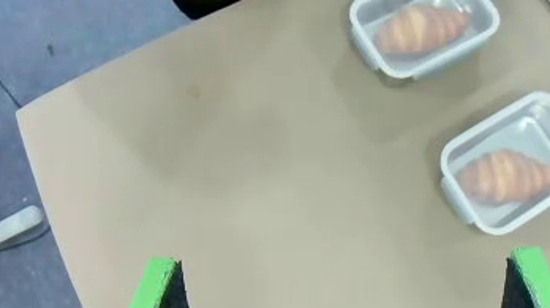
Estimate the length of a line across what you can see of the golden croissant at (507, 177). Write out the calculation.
Physical size ≈ 7.0 cm
Endpoints: (503, 150), (511, 203)
Size in pixels = √((511 - 503)² + (203 - 150)²) = 54 px
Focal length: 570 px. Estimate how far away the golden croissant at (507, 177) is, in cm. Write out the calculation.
Depth = focal length × physical size / size in pixels = 570 × 7.0 / 54 = 73.9 cm
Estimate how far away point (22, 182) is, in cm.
159.9
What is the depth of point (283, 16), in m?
0.82
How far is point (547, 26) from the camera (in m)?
0.84
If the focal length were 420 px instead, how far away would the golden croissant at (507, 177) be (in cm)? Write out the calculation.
Depth = focal length × physical size / size in pixels = 420 × 7.0 / 54 = 54.4 cm
